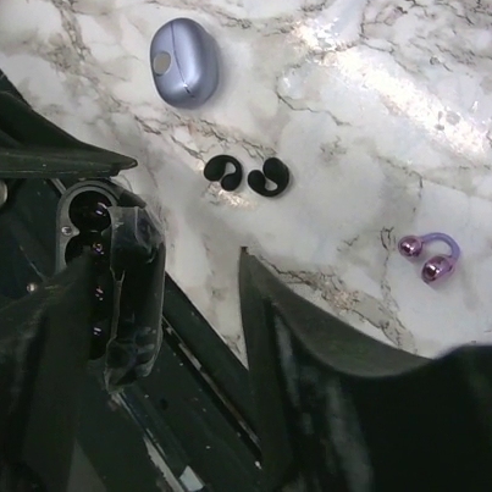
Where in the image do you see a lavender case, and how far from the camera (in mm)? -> (183,64), 325 mm
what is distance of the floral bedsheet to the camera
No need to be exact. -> This photo doesn't show any floral bedsheet.
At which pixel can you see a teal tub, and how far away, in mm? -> This image doesn't seem to have a teal tub in it.
